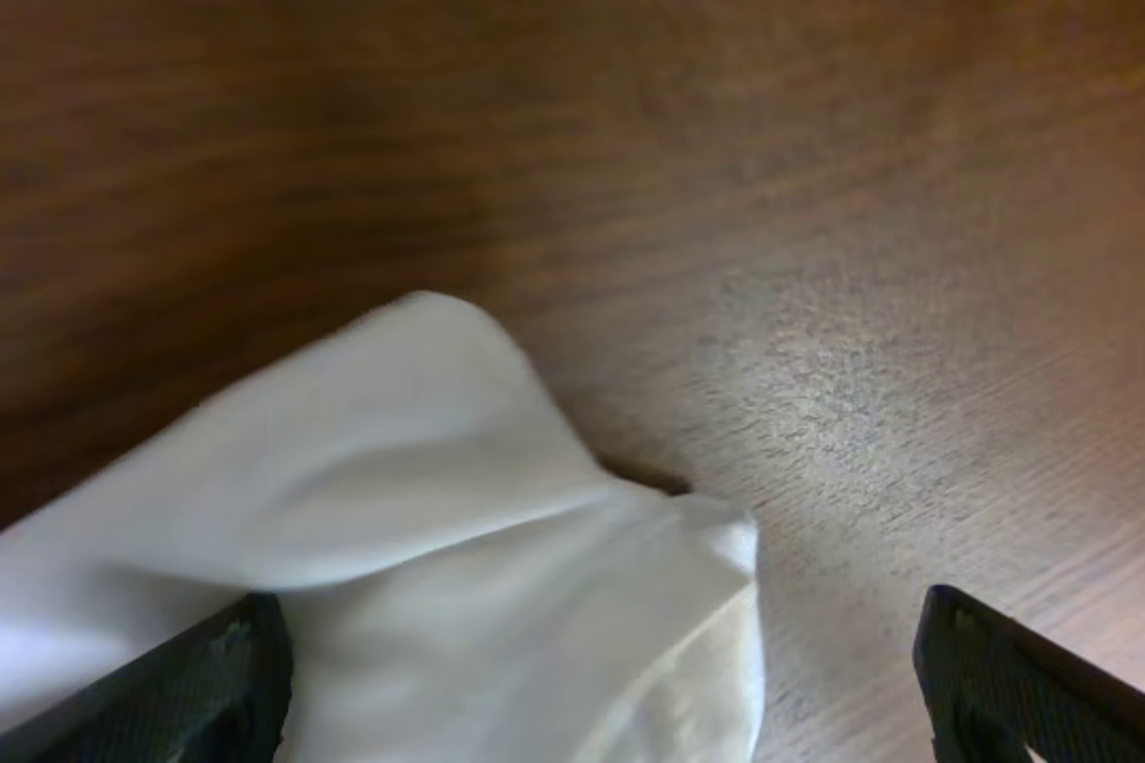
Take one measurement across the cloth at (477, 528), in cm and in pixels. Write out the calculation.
Real size ≈ 13.2 cm
Edges: (9, 528), (753, 528)
Size in pixels = 753 − 9 = 744 px
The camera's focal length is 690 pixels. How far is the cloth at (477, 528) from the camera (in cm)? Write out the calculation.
Depth = focal length × real size / size in pixels = 690 × 13.2 / 744 = 12.2 cm
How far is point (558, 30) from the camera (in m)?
0.117
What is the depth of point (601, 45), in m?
0.120
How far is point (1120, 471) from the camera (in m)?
0.233
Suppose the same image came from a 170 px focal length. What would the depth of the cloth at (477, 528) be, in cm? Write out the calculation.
Depth = focal length × real size / size in pixels = 170 × 13.2 / 744 = 3.0 cm
